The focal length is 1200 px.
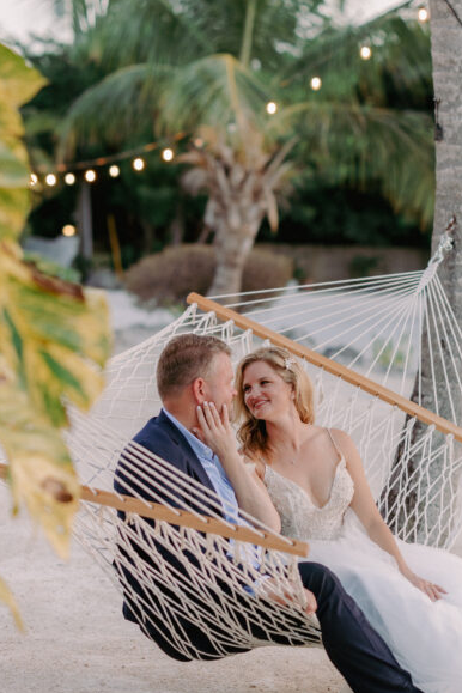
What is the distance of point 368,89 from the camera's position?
11.2 metres

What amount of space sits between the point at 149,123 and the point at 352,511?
9.62 metres

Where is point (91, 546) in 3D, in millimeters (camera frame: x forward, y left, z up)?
(2267, 264, -379)

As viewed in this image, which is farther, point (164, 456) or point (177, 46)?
point (177, 46)

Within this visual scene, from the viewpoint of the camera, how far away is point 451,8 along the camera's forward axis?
10.9 feet

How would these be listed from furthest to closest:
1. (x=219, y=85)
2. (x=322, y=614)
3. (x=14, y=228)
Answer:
(x=219, y=85), (x=322, y=614), (x=14, y=228)

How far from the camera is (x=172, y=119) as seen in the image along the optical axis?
9.49 metres

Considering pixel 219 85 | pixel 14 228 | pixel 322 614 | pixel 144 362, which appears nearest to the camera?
pixel 14 228

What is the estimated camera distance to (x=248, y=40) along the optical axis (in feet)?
34.7

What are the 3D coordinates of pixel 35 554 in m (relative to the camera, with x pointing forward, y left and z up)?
(3.85, 0.63, -0.67)

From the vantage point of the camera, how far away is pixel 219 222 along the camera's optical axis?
34.6ft

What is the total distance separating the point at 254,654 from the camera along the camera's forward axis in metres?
2.78

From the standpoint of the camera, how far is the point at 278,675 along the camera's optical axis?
259 centimetres

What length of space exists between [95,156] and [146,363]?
1240cm

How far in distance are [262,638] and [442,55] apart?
1.88 metres

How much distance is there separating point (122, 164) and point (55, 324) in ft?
46.4

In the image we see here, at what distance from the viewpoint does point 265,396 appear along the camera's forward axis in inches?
96.8

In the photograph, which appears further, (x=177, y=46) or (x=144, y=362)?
(x=177, y=46)

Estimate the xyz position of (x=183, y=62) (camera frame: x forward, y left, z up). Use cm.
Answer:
(1055, 42, 250)

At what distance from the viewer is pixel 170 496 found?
82.2 inches

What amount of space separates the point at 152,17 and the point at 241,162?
1.46 metres

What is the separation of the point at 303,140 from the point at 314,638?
9.31m

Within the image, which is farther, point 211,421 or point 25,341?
point 211,421
